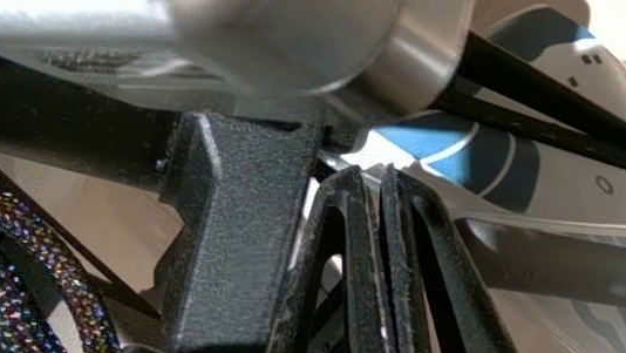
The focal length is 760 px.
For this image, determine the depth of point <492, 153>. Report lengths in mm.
The z-distance from the camera to point <492, 153> is 150 mm.
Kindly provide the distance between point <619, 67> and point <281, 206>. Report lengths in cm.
The estimated distance from point <281, 206> to point <619, 67> is 11.4 cm.
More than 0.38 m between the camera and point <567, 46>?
no
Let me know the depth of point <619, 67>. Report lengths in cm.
From the lens, point <619, 67> is about 19.7 cm away.
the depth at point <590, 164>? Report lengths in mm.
From where the picture was taken, point <590, 164> is about 157 mm away.
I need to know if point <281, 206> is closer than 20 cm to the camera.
yes
